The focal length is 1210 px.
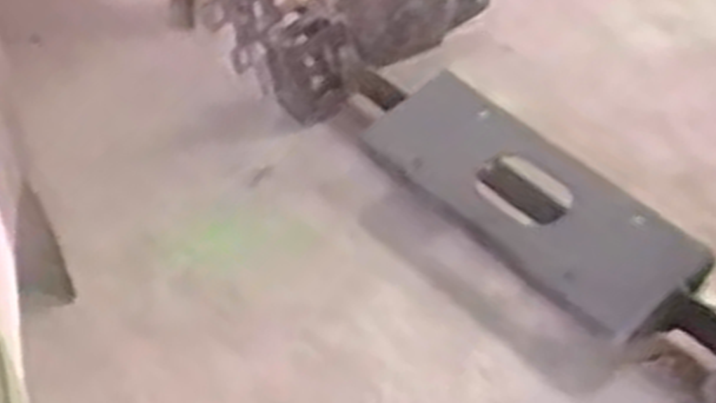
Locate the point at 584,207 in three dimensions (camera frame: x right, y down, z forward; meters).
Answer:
(0.272, 0.007, 1.441)

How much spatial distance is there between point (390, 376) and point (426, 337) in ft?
0.234

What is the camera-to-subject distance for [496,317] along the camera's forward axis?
1.503 m

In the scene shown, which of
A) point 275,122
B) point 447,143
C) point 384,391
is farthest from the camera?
point 275,122

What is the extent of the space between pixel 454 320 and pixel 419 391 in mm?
122

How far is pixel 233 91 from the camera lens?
1749mm

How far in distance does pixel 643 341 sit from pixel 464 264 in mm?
241

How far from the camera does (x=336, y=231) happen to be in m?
1.566

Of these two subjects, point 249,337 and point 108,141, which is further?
point 108,141

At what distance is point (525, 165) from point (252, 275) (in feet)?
1.189

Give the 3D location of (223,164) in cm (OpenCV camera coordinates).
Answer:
(-18.3, -5.1, 164.6)

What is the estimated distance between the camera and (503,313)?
1.493 meters

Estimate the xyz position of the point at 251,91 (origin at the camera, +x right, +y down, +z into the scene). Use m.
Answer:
(-0.152, -0.157, 1.717)

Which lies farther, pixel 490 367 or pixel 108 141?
pixel 108 141

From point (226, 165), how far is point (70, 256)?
0.262 metres

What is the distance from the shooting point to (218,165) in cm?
164.7

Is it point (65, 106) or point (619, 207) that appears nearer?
point (619, 207)

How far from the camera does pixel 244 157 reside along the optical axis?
5.453ft

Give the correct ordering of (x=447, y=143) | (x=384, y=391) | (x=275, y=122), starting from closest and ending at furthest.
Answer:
(x=384, y=391)
(x=447, y=143)
(x=275, y=122)

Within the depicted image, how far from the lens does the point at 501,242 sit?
1.480 meters

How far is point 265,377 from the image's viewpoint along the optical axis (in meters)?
1.391

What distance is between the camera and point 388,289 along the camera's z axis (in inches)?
58.37

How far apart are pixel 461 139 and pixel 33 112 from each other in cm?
60.2
